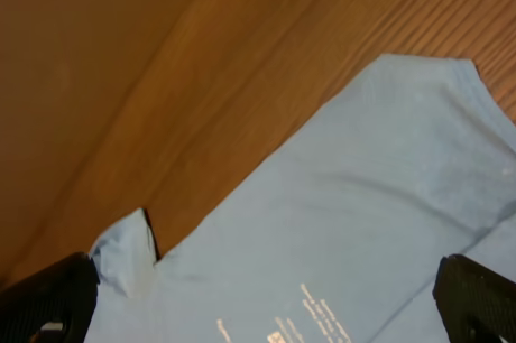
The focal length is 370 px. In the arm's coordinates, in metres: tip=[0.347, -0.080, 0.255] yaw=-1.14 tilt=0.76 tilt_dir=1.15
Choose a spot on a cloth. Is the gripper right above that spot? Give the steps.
Cloth: at (407, 182)
Where the gripper would land: (427, 210)
Offset right in the image ~ -0.015 m
Offset up in the image ~ 0.025 m
Image right, in the arm's axes = (cos(yaw), sin(yaw)) = (cos(-1.14), sin(-1.14)) = (0.418, -0.909)
Image up, in the arm's axes = (-sin(yaw), cos(yaw)) = (0.909, 0.418)
Move = offset right * image right + offset up * image up = -0.015 * (0.418, -0.909) + 0.025 * (0.909, 0.418) = (0.016, 0.024) m
New position = tip + move = (0.347, -0.080) + (0.016, 0.024) = (0.363, -0.056) m
Length of the move = sqrt(0.016**2 + 0.024**2) = 0.029 m
Lined up (within 0.02 m)? 0.029 >= 0.02, so no
